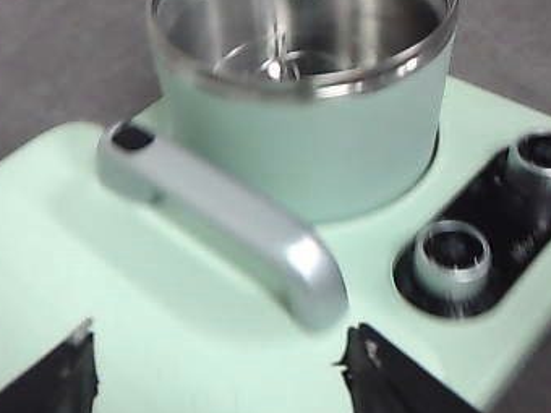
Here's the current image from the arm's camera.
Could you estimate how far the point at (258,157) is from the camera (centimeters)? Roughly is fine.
about 35 cm
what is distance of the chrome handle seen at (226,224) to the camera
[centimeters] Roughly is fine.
about 30 cm
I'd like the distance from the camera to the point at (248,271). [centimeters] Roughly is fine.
about 32 cm
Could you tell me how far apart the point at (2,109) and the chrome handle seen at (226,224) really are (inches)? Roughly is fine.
about 13 in
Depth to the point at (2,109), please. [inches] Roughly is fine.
about 22 in
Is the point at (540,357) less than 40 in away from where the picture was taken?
yes
